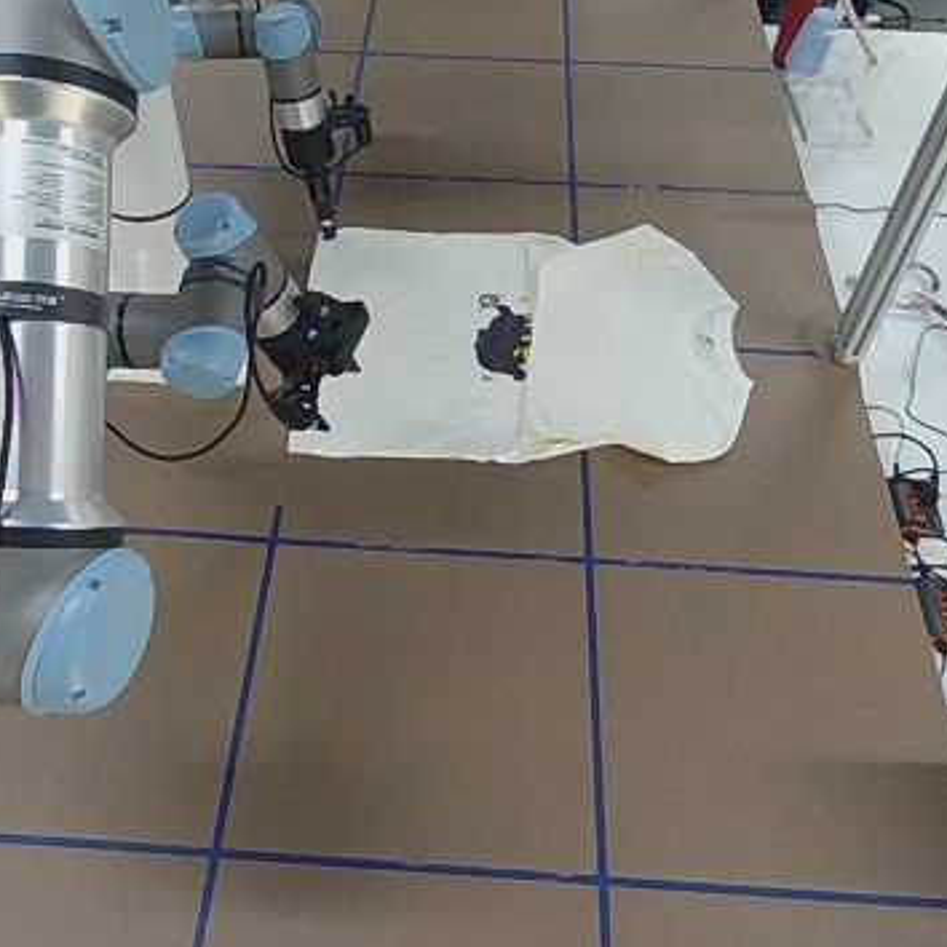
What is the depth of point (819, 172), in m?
1.893
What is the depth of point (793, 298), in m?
1.527
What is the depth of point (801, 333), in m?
1.479
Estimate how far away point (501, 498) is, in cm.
129.6
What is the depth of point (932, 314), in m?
1.637
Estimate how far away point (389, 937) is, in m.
0.975
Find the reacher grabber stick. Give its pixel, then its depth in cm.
(918, 298), 166.4 cm
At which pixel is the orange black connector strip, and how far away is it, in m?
(942, 587), 1.287 m
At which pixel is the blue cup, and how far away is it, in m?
(811, 49), 1.944 m
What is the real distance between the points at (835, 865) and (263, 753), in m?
0.612
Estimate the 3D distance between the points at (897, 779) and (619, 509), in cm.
45.4
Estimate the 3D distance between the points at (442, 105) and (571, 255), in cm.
52.6
